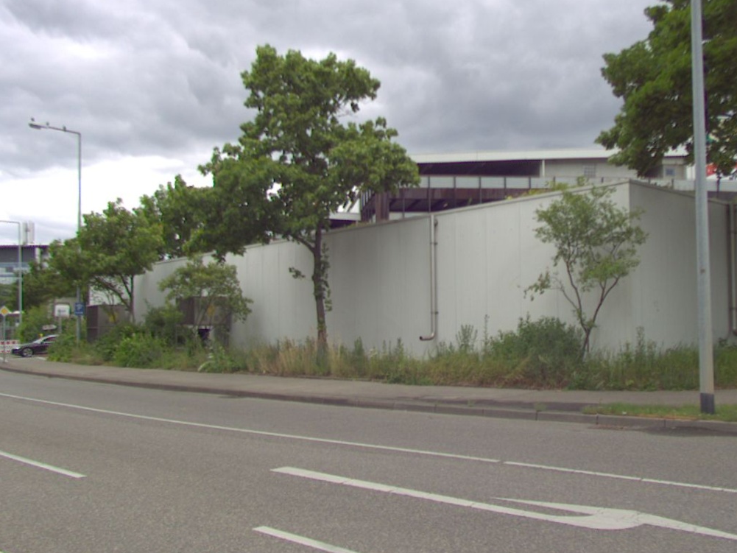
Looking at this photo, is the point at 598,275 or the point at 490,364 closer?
the point at 598,275

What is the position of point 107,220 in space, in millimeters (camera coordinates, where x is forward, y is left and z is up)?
(31057, 10819, 2252)

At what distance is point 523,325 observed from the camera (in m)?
17.6

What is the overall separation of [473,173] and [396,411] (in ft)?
225

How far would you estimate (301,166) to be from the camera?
25491 millimetres

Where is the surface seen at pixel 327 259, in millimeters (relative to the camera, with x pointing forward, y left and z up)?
(22710, 1263, 509)

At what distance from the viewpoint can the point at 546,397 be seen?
549 inches

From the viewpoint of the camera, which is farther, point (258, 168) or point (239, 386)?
point (258, 168)

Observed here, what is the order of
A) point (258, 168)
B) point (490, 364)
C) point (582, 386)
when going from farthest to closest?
point (258, 168), point (490, 364), point (582, 386)

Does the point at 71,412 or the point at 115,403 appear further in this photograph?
the point at 115,403

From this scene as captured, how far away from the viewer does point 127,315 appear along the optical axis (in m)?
38.7

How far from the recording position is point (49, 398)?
59.7 feet

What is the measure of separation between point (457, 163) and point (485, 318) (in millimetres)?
52386

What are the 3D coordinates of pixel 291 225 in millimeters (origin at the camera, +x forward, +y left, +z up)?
(20755, 2132, 1368)

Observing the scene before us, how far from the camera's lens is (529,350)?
1686 centimetres

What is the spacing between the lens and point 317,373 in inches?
796

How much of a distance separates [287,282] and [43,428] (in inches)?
611

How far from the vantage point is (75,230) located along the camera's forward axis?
37.2 meters

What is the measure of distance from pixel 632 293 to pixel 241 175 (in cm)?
1029

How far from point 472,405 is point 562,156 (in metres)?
63.1

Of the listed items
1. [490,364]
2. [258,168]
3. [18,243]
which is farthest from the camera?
[18,243]

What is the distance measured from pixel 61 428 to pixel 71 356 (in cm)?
2765

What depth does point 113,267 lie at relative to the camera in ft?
106
